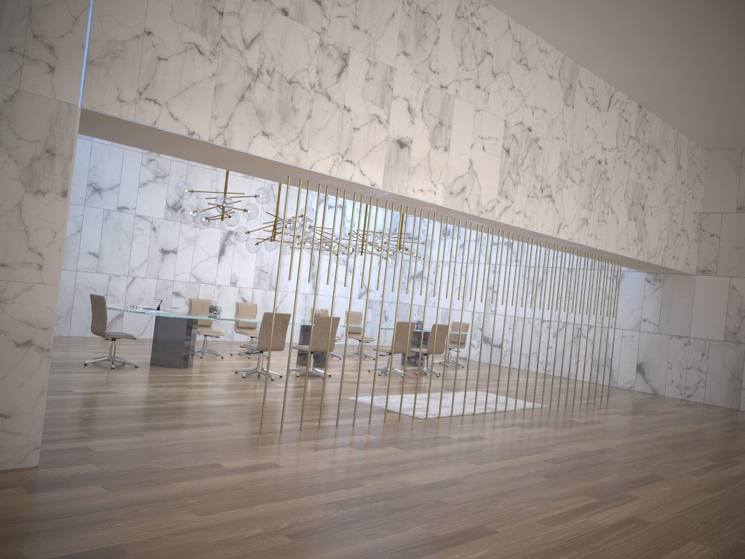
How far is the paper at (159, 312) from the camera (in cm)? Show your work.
Edge pixels: (146, 312), (170, 313)
Physical size ≈ 34.7 cm
Size in pixels = √((170 - 146)² + (313 - 312)²) = 24 px
Focal length ≈ 650 px
Distance = focal length · physical size / size in pixels = 650 · 34.7 / 24 = 939.8 cm
